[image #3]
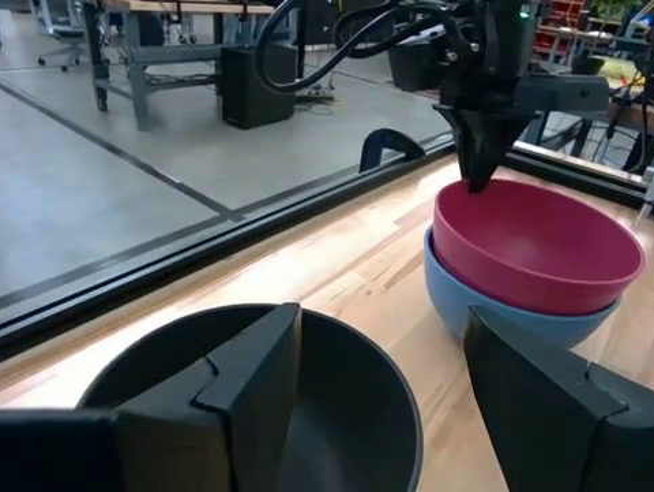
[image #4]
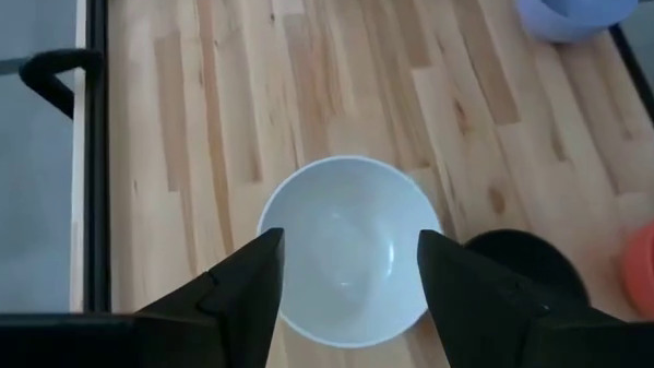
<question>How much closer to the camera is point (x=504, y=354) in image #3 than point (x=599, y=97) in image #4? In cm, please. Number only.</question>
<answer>42.0</answer>
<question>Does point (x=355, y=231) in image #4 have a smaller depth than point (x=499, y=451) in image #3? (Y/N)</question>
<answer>N</answer>
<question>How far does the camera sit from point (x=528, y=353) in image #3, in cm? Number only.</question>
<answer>7.6</answer>
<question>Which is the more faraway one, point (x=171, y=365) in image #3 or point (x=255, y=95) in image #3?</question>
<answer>point (x=255, y=95) in image #3</answer>
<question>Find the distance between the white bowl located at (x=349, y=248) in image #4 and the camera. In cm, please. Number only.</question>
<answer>35.7</answer>
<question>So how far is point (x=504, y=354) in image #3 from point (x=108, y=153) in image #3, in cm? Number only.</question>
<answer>330.8</answer>
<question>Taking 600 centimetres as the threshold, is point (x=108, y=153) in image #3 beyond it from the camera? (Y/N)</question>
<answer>N</answer>
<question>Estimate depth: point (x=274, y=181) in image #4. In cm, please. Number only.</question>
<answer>44.3</answer>
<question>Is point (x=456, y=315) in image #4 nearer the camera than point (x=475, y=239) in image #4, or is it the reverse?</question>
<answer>point (x=456, y=315) in image #4</answer>
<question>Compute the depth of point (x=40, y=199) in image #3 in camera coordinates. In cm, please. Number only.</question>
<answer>236.1</answer>
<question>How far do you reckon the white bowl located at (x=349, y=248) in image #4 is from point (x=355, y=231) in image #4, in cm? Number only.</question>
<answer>1.7</answer>
